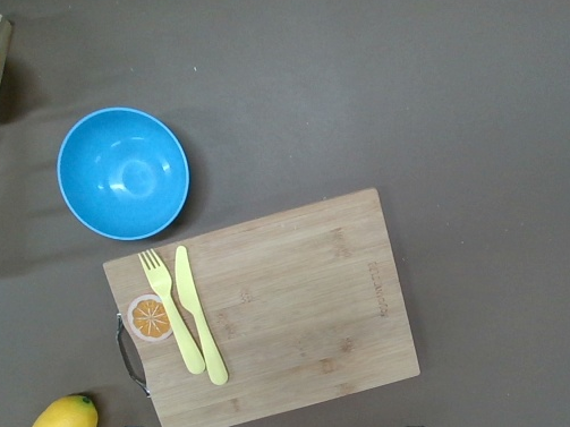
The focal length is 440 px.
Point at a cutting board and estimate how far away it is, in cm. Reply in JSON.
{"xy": [298, 288], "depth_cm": 51.8}
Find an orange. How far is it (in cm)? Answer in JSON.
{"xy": [147, 316], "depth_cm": 51.4}
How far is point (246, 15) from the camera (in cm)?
48.0
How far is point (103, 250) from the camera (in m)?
0.52
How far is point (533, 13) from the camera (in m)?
0.49
